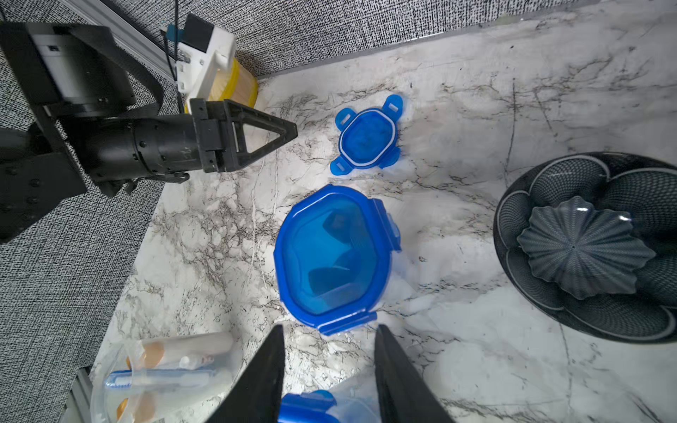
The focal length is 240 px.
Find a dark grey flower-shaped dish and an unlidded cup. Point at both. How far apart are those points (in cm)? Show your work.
Dark grey flower-shaped dish: pixel (586, 245), depth ≈ 18.9 cm
Unlidded cup: pixel (164, 373), depth ≈ 26.4 cm
Offset across the image ≈ 41.7 cm
Depth offset = 26.4 − 18.9 = 7.5 cm
Total distance = √(offset across the image² + depth offset²) = √(41.7² + 7.5²) = 42.4 cm
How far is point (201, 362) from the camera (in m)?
0.30
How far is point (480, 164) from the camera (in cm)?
26.0
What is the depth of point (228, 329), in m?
0.38
